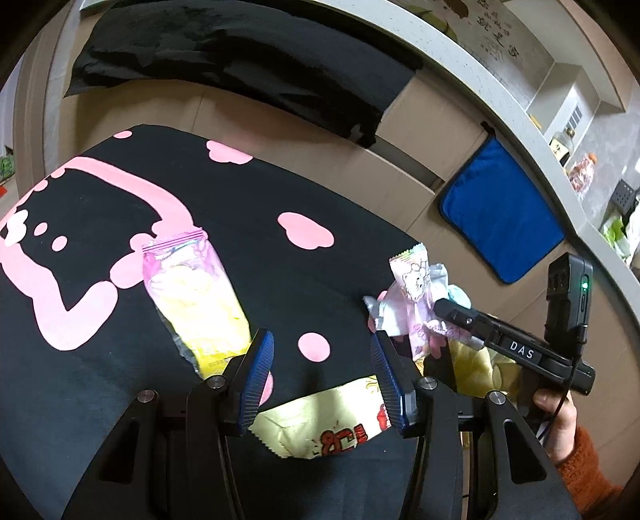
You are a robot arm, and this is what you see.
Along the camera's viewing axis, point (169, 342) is 14.5 centimeters out.
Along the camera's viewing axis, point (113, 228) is 17.2 centimeters out.
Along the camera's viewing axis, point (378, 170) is 37.6 centimeters out.
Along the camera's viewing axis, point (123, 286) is 14.9 centimeters out.
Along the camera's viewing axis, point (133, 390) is 11.0 centimeters out.
